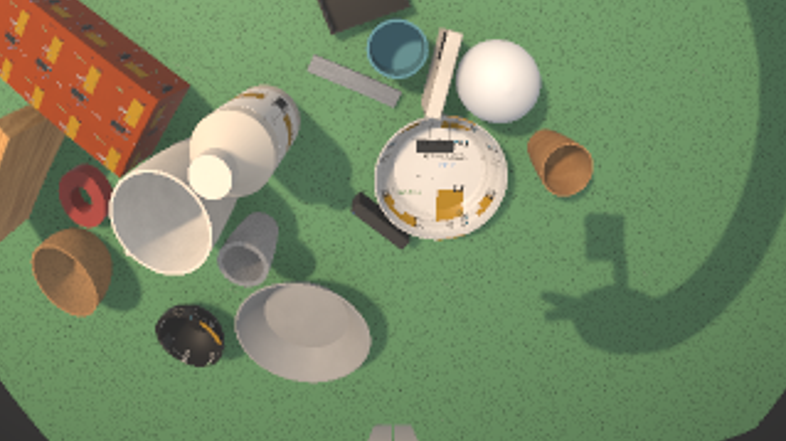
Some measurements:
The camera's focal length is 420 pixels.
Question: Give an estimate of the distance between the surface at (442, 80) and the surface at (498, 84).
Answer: ~41 millimeters

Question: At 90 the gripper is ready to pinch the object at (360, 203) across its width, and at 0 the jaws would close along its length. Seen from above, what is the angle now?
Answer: ~42 degrees

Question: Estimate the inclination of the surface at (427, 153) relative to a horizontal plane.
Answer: ~0 degrees

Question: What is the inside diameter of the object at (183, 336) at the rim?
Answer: ~76 millimeters

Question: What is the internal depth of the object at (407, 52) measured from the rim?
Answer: ~35 millimeters

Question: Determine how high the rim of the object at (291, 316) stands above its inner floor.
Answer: ~34 millimeters

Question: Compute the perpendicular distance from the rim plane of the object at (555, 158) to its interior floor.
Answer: ~53 millimeters

